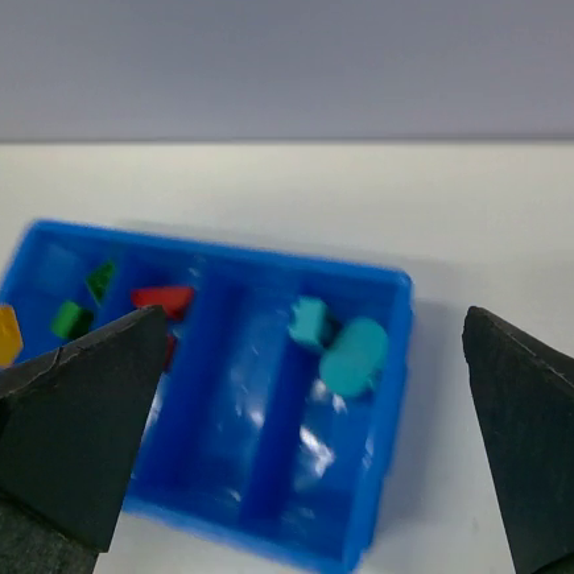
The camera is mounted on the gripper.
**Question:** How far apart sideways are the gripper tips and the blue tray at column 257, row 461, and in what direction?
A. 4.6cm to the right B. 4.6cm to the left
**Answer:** B

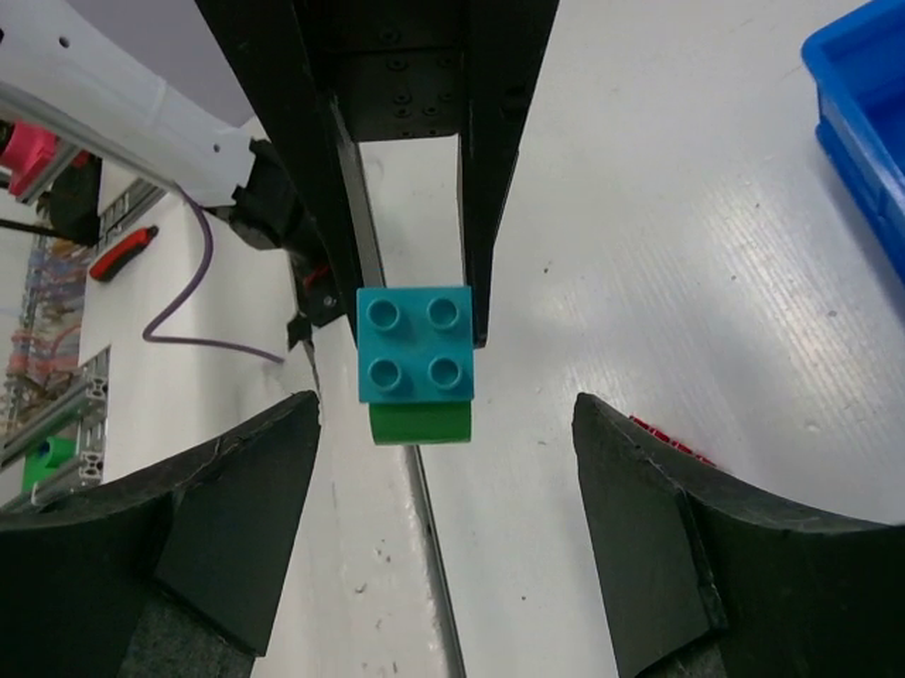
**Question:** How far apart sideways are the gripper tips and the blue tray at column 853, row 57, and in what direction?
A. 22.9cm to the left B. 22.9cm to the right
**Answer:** B

